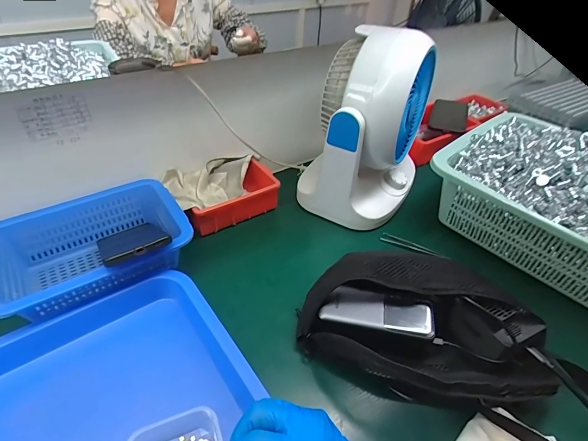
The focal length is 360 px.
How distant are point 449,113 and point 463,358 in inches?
26.62

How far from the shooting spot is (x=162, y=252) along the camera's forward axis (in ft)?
1.384

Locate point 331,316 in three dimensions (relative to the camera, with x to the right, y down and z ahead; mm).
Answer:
(42, 108, 403)

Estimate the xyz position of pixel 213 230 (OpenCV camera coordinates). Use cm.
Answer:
(-12.5, 1.6, 55.9)

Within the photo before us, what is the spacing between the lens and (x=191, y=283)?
44.3 centimetres

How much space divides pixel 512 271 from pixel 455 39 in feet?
2.809

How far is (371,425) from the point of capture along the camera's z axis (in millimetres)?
407

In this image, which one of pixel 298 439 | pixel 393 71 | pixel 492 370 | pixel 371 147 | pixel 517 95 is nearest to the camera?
pixel 298 439

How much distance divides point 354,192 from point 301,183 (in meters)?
0.106

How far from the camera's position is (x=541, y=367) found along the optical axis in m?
0.392

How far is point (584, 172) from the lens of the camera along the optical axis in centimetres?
50.2

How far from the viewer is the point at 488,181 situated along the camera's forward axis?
21.22 inches

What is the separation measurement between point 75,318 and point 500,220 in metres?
0.597

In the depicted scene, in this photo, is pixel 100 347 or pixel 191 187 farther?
pixel 191 187

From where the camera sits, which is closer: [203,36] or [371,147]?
[371,147]

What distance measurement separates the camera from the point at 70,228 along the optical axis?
511 millimetres

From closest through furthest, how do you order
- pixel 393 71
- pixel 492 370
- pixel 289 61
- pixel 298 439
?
pixel 298 439 → pixel 492 370 → pixel 393 71 → pixel 289 61

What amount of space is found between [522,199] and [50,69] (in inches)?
33.30

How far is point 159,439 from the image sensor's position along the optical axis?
1.116 feet

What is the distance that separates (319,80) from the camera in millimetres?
564

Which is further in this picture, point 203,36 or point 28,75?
point 203,36

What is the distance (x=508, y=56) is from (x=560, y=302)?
74.6 cm

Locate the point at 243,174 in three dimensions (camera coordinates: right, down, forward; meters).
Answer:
(-0.088, -0.080, 0.618)
